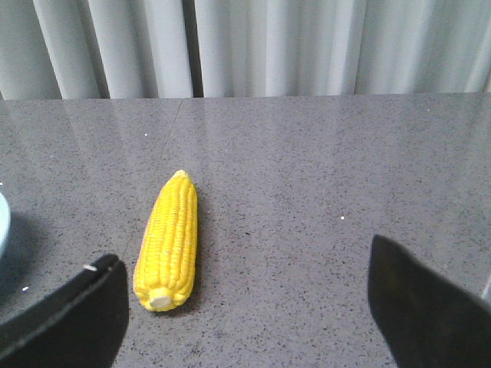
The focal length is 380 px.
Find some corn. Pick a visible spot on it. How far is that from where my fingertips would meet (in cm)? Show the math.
Where the fingertips would meet: pixel (252, 278), depth ≈ 11.7 cm
Corn: pixel (164, 271), depth ≈ 29.8 cm
Forward = object depth - fingertip depth = 29.8 - 11.7 = 18.1 cm
Right of the fingertips ≈ -6.5 cm
Down from the fingertips ≈ 4.4 cm
Straight-line distance = √(forward² + right² + down²) = √(18.1² + (-6.5)² + 4.4²) = 19.7 cm
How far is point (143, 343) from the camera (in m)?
0.299
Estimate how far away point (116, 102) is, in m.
0.682
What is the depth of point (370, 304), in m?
0.118
